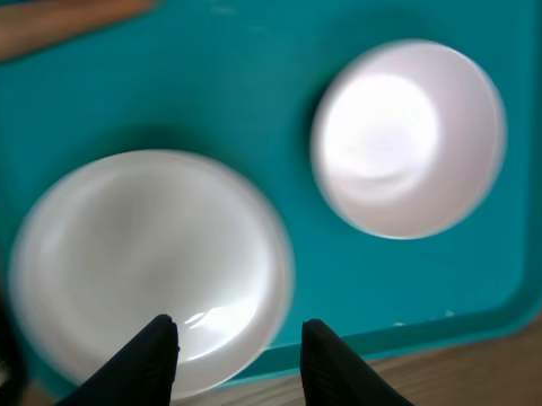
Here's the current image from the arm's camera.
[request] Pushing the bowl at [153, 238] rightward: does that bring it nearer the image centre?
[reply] yes
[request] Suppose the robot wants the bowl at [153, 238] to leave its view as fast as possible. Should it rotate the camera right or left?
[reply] right
